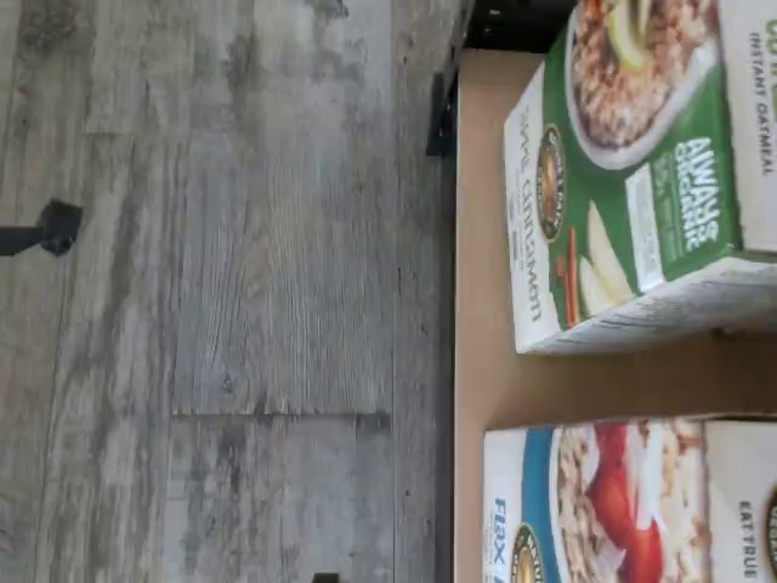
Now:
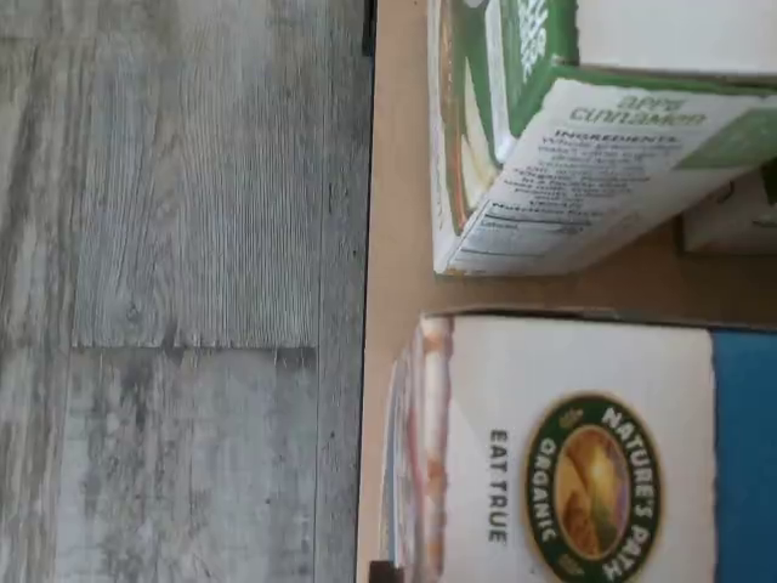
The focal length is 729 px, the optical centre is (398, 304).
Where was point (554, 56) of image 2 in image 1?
[728, 244]
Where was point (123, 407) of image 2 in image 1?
[219, 470]
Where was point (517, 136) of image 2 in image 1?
[669, 280]
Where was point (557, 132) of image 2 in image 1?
[704, 281]
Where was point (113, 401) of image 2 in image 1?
[210, 464]
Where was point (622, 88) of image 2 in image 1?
[769, 263]
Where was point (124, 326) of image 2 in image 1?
[220, 395]
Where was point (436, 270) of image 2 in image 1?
[518, 350]
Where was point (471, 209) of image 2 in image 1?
[590, 316]
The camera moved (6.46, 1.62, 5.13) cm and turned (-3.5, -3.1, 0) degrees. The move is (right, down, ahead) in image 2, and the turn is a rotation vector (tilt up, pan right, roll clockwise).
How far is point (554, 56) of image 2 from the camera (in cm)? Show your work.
Same point in image 1: (728, 244)
Lens distortion: small
Corrected for the turn = (728, 244) rotated by (3.5, 3.1, 0) degrees = (779, 197)
Disparity in x = 779 - 554 = 225 px
Pixels from centre = 779 - 398 = 381 px
Depth = (focal length × move right - pixels from centre × move ahead) / disparity = (729 × 6.46 - 381 × 5.13) / 225 = (4709.34 - 1954.53) / 225 = 2754.81 / 225 = 12.2 cm
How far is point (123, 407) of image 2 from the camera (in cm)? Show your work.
Same point in image 1: (219, 470)
Lens distortion: small
Corrected for the turn = (219, 470) rotated by (3.5, 3.1, 0) degrees = (262, 422)
Disparity in x = 262 - 123 = 139 px
Pixels from centre = 262 - 398 = -136 px
Depth = (focal length × move right - pixels from centre × move ahead) / disparity = (729 × 6.46 - (-136) × 5.13) / 139 = (4709.34 - (-697.68)) / 139 = 5407.02 / 139 = 38.9 cm
